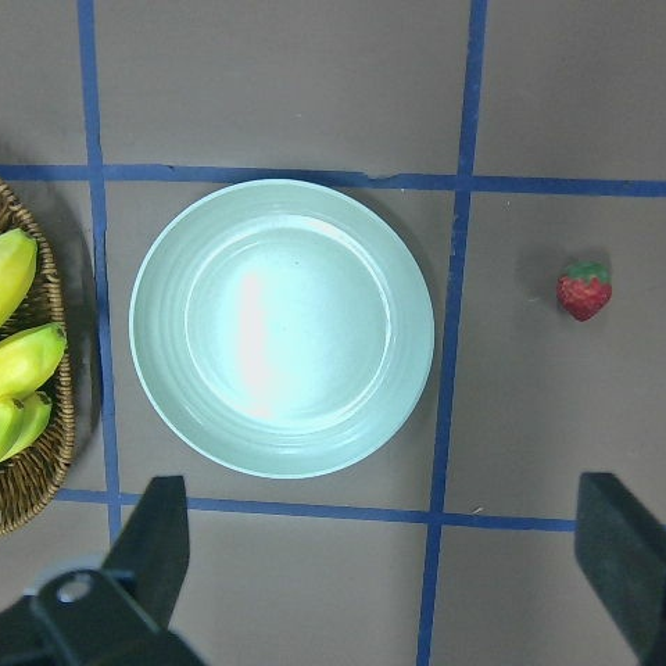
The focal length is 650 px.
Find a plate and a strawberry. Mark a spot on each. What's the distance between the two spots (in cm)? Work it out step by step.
Plate: pixel (282, 319), depth ~ 43.2 cm
Strawberry: pixel (583, 285), depth ~ 39.6 cm
Difference in the image plane ~ 18.8 cm
Depth difference = 43.2 - 39.6 = 3.6 cm
Distance = sqrt(difference in the image plane**2 + depth difference**2) = sqrt(18.8**2 + 3.6**2) = 19.1 cm
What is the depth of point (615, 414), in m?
0.44
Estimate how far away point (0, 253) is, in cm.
37.8
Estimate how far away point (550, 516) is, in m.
0.46
